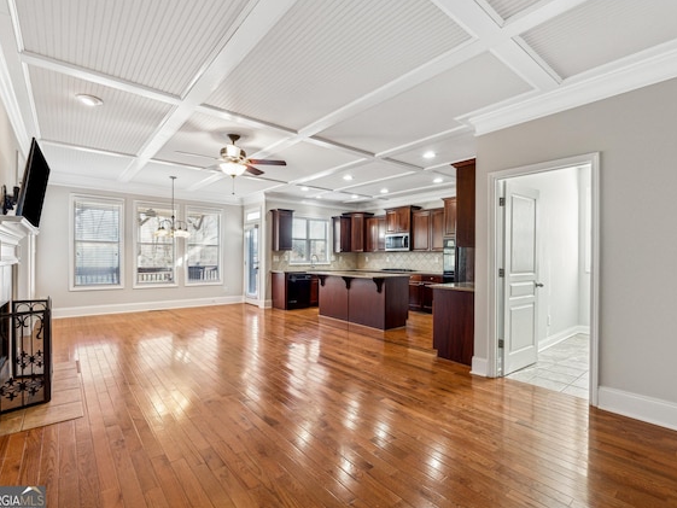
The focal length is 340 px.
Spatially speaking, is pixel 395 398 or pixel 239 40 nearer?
pixel 239 40

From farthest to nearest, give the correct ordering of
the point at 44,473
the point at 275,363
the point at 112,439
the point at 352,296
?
1. the point at 352,296
2. the point at 275,363
3. the point at 112,439
4. the point at 44,473

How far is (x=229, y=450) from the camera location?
7.51 ft

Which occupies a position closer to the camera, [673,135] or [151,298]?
[673,135]

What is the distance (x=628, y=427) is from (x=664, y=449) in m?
0.30

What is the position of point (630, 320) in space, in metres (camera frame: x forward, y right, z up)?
(2.67, 2.40, -0.54)

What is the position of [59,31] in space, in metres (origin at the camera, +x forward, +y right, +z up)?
(2.48, -1.94, 1.55)

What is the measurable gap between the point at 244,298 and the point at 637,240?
28.0 ft

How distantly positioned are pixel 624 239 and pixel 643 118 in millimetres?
961

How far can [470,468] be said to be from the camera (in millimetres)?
2025

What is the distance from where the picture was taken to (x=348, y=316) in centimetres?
668

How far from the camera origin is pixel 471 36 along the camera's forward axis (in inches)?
91.3

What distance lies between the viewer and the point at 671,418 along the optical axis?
2.44m

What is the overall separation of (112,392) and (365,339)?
3.22 meters

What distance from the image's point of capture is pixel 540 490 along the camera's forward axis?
1.83 meters

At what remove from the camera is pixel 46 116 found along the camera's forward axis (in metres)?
4.03

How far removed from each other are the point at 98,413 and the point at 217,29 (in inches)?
122

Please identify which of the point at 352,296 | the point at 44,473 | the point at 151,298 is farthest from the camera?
the point at 151,298

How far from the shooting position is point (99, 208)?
297 inches

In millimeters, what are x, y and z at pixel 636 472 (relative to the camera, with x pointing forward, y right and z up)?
(1946, 1784, -1306)

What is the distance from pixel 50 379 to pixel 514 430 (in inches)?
154

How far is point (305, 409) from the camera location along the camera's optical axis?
2874 mm

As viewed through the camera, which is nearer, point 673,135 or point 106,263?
point 673,135
